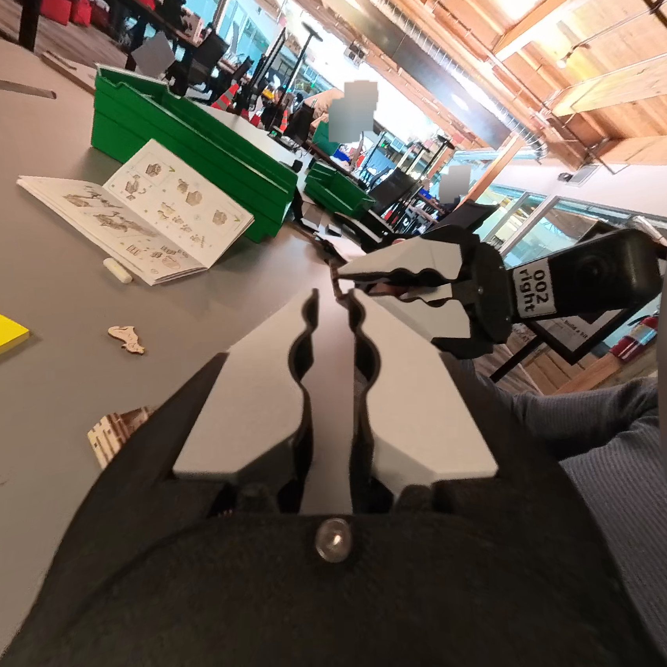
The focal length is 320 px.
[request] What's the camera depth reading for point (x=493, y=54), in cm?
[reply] approx. 436 cm
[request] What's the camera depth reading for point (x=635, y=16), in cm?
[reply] approx. 293 cm
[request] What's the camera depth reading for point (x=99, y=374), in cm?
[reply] approx. 22 cm
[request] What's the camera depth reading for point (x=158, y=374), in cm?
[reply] approx. 24 cm
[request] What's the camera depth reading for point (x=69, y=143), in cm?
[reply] approx. 42 cm
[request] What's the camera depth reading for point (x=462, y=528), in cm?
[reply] approx. 5 cm
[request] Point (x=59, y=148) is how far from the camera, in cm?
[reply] approx. 40 cm
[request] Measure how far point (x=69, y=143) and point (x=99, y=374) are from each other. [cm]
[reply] approx. 40 cm
